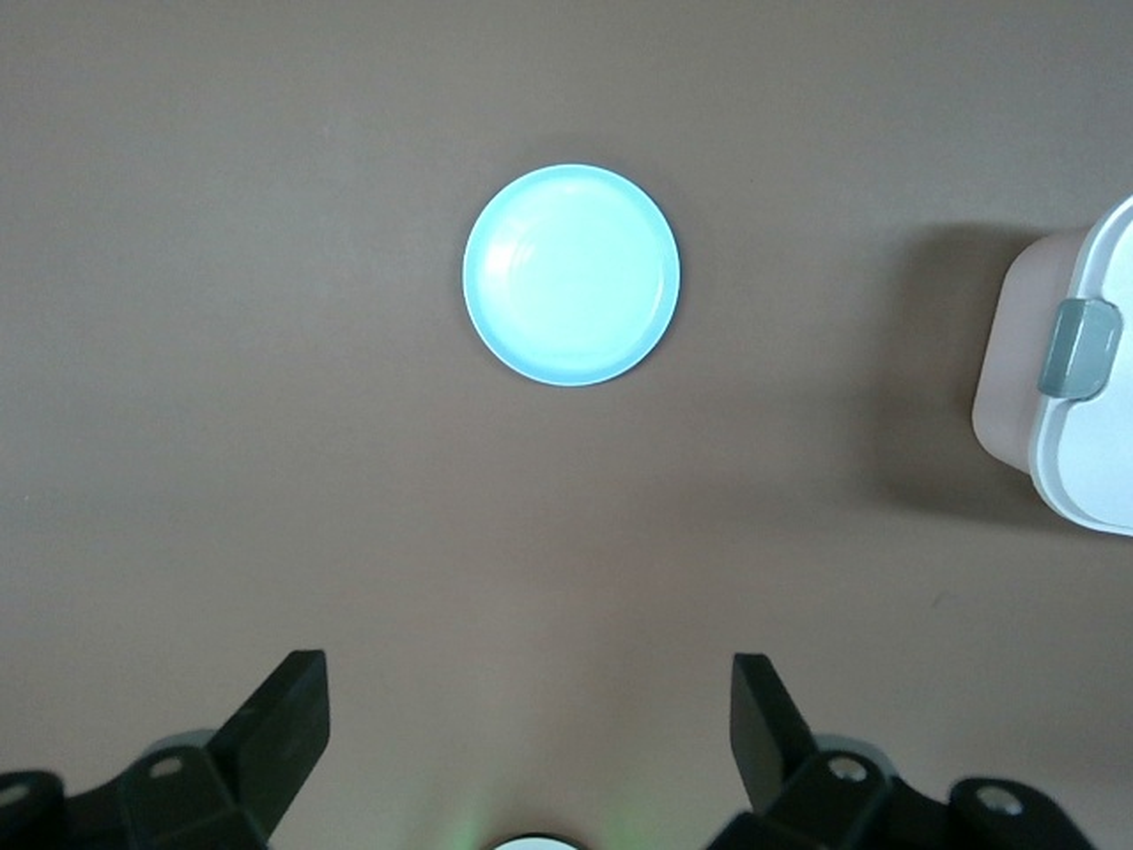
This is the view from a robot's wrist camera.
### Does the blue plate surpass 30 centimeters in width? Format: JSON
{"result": false}

